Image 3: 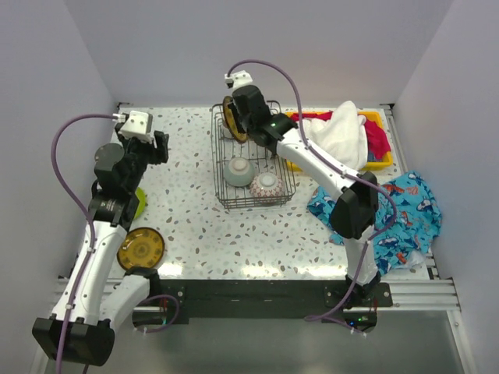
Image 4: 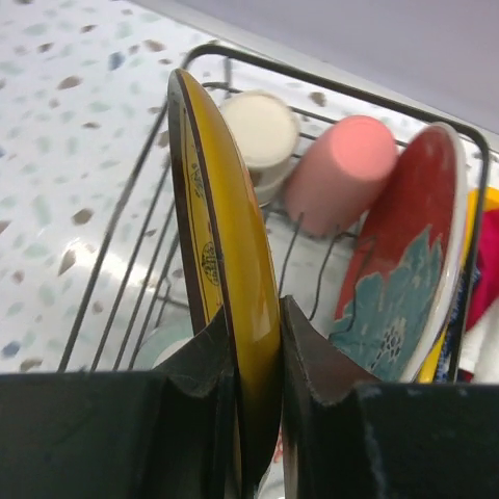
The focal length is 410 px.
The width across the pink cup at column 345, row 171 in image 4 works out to three inches.
